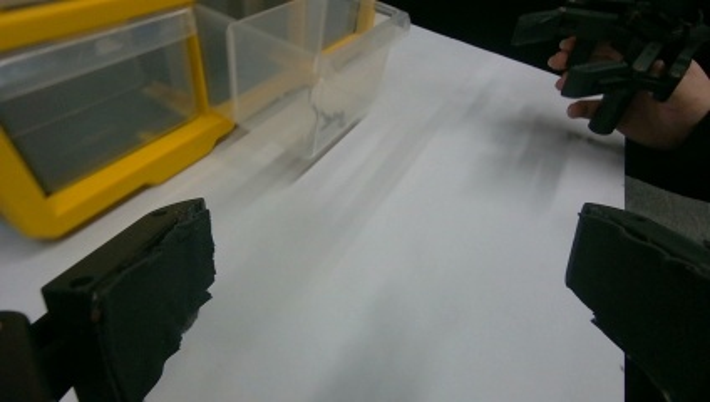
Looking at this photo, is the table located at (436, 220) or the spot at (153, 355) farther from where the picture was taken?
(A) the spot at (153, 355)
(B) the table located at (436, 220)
B
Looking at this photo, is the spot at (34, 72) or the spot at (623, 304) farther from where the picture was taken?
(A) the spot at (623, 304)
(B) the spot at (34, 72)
B
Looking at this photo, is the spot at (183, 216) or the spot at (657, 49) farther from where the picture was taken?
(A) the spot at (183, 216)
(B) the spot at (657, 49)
B
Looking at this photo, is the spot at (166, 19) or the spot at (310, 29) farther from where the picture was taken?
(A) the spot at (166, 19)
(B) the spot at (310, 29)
B
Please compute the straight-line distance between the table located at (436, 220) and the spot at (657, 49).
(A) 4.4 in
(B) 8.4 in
B
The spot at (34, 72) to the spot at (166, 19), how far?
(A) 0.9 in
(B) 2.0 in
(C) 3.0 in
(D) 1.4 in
C
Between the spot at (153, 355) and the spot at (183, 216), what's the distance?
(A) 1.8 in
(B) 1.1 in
B
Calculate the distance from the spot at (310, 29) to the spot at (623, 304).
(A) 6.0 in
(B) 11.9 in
B
